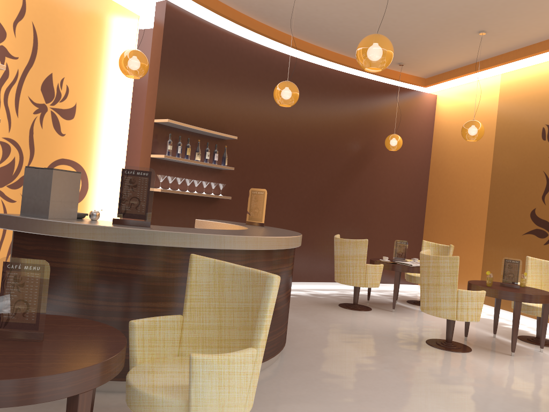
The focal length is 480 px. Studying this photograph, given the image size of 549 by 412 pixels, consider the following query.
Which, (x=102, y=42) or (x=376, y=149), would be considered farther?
(x=376, y=149)

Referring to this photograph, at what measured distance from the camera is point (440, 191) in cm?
888

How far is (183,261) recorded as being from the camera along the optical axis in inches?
127

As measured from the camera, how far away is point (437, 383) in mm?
3959

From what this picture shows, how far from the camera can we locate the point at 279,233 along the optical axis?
4266 mm

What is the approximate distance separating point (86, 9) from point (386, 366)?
534 centimetres

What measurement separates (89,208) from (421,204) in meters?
6.03

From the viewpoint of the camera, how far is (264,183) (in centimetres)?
756

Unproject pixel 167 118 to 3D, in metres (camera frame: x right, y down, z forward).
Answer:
(-1.39, -1.13, 6.19)

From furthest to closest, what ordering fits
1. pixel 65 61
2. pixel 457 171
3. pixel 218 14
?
pixel 457 171
pixel 218 14
pixel 65 61

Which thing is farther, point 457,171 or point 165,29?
point 457,171

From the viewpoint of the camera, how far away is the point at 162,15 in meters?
6.04

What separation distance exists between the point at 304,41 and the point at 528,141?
3768mm

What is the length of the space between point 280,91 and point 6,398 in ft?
14.3

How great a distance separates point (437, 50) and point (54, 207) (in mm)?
6261

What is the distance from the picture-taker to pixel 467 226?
26.9ft

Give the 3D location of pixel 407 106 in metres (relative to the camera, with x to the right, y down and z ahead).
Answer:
(2.51, -1.88, 8.97)

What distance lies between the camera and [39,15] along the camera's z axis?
17.4ft

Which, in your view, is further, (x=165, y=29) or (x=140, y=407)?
(x=165, y=29)

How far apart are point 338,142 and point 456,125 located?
7.38ft

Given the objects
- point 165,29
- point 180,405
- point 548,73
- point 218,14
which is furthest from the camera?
point 548,73

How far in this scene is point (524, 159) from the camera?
23.8ft

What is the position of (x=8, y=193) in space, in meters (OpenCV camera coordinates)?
(-2.89, -0.14, 5.18)
